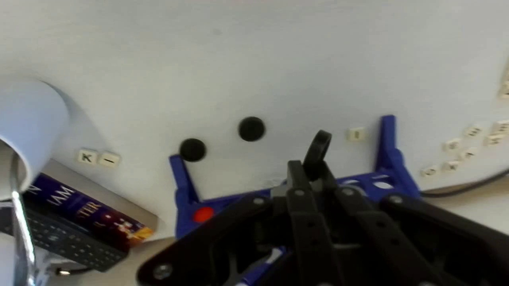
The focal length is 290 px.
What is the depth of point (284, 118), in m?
0.338
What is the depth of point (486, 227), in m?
0.103
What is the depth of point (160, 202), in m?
0.401
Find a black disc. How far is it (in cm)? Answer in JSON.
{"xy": [193, 149], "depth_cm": 34.6}
